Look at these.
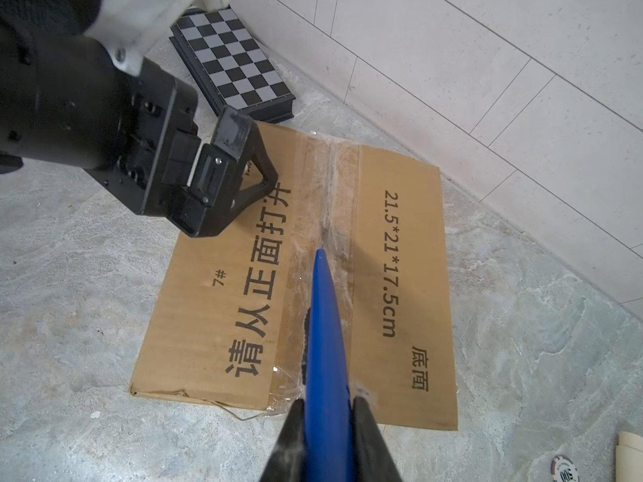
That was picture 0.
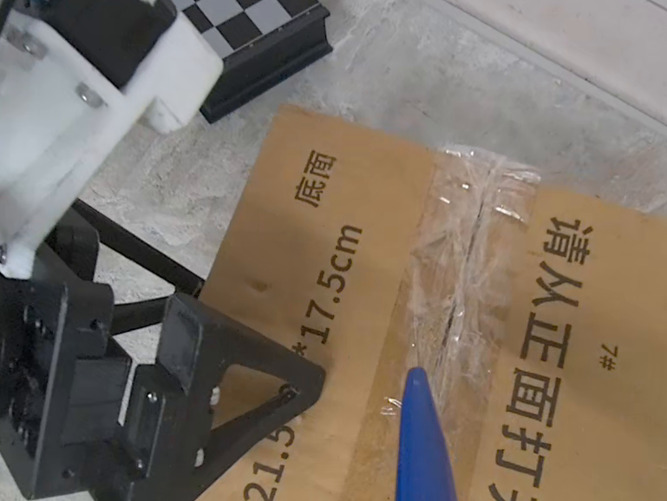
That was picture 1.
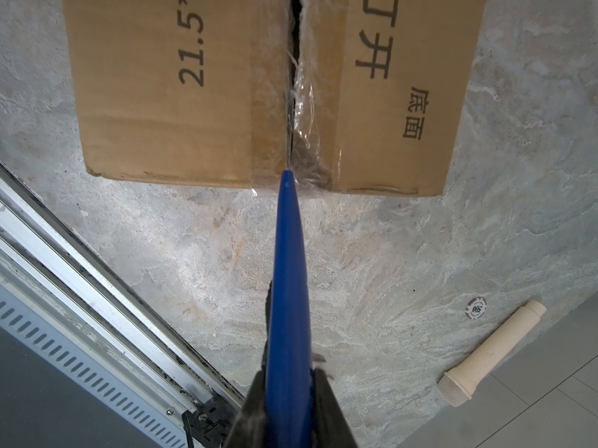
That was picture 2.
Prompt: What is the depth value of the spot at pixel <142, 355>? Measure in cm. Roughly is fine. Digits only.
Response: 33

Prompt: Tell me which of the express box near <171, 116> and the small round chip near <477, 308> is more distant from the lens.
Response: small round chip

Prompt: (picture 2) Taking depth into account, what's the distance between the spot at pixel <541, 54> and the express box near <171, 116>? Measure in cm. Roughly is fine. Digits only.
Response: 50

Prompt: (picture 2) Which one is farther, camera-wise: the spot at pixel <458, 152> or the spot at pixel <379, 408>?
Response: spot at pixel <379, 408>

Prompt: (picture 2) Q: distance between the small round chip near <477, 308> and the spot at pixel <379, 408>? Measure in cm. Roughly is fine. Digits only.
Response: 25

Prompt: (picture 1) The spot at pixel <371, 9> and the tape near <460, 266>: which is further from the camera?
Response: spot at pixel <371, 9>

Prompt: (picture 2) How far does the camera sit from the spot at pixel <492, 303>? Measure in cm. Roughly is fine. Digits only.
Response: 47

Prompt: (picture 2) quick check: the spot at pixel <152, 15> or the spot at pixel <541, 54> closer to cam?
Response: spot at pixel <152, 15>

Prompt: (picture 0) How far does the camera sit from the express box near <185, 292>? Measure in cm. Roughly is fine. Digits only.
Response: 18

